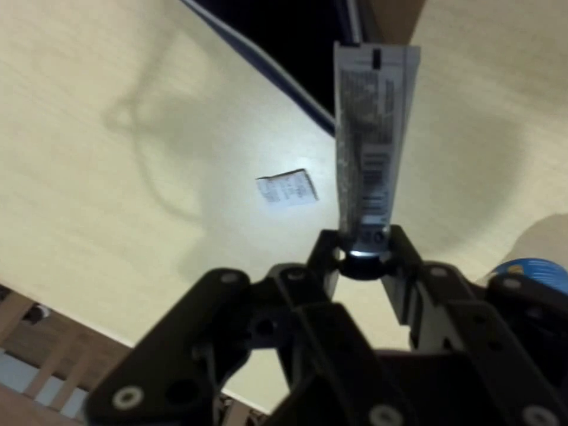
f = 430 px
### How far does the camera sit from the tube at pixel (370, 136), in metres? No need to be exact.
0.14

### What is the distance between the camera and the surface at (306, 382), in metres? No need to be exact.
0.09

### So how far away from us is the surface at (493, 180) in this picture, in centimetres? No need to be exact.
34

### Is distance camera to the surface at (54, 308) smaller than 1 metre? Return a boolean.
true

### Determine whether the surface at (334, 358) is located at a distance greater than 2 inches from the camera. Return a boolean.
true

